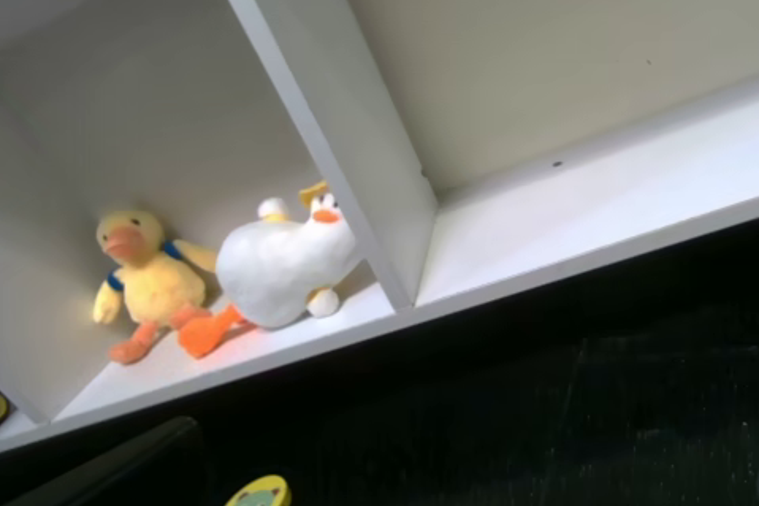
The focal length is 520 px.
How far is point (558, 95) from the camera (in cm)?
44.7
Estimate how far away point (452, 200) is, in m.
0.465
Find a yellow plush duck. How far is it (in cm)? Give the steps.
Location: (162, 289)
Edge pixels: (150, 349), (157, 219)
Size in the image = sqrt((157 - 150)**2 + (349 - 219)**2) = 130 px
Physical size ~ 11.4 cm
Depth = focal length * physical size / size in the image = 520 * 11.4 / 130 = 45.6 cm
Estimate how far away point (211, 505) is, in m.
0.385
